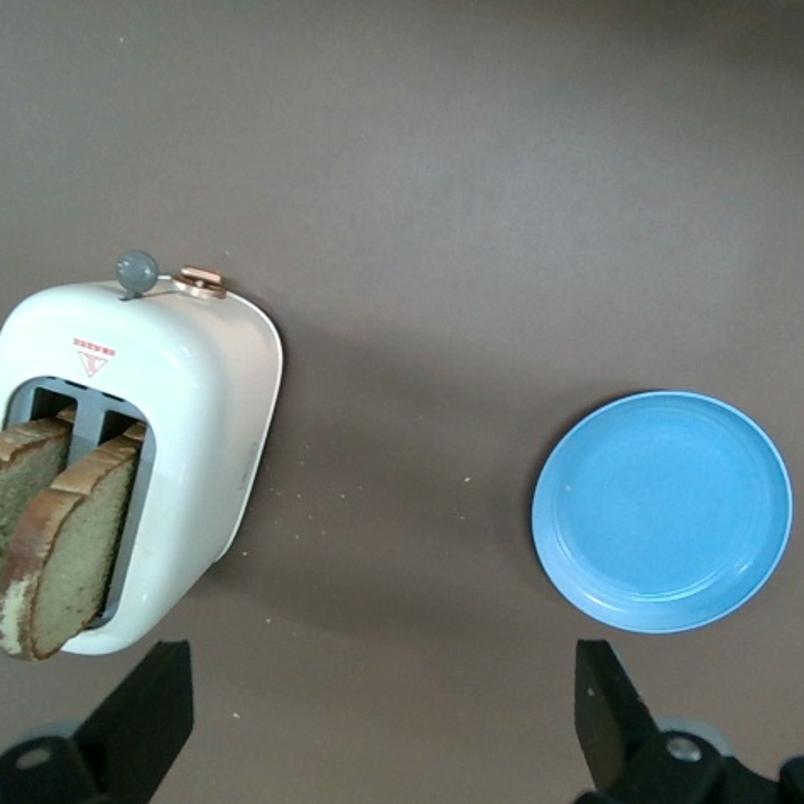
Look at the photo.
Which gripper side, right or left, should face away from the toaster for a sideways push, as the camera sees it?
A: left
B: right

B

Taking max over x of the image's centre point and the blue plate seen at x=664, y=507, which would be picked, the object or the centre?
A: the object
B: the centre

A

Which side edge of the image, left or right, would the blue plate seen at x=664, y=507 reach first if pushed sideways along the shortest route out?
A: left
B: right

B

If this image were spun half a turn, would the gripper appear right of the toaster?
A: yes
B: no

B

